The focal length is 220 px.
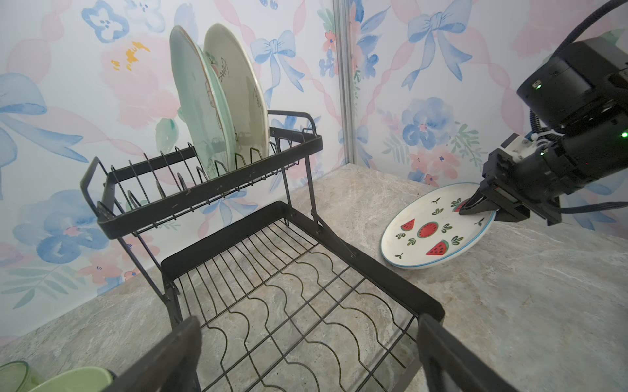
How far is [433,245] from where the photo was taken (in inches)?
14.42

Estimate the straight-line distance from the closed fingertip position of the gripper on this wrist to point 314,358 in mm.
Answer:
244

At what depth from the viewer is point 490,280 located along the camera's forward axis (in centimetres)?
36.3

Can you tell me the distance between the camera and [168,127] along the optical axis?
0.509m

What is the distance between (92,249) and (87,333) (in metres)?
0.162

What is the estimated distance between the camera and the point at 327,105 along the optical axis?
2.520ft

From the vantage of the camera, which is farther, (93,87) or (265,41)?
(265,41)

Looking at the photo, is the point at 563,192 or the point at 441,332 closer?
the point at 441,332

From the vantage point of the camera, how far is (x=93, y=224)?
47.0 cm

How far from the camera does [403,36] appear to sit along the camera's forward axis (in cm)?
58.2

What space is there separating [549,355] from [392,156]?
58.4 cm

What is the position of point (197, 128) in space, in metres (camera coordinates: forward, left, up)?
(0.348, 0.177, 0.107)

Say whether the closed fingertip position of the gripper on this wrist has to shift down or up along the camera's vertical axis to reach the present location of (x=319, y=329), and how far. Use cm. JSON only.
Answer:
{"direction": "down", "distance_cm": 12.3}

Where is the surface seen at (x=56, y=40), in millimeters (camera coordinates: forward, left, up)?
(378, 434, 260)

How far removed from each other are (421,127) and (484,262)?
39.4 centimetres

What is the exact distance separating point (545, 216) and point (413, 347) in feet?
0.767

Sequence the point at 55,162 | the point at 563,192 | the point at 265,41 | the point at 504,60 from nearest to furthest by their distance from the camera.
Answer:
the point at 563,192 → the point at 55,162 → the point at 504,60 → the point at 265,41

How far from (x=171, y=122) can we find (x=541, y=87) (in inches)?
25.12

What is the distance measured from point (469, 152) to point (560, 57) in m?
0.374

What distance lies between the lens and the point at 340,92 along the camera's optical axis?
2.573 feet

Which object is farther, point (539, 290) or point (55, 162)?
point (55, 162)

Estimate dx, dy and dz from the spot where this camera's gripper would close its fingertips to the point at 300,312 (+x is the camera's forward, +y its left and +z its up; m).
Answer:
(0.251, 0.013, -0.112)

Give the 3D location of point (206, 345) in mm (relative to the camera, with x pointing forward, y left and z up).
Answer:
(324, 151, -200)

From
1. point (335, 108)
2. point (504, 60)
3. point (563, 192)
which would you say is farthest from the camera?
point (335, 108)

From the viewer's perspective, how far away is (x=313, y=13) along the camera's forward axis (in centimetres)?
64.5

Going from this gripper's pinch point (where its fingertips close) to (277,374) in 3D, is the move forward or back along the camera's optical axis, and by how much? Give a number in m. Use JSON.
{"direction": "forward", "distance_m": 0.188}

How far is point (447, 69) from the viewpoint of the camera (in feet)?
1.756
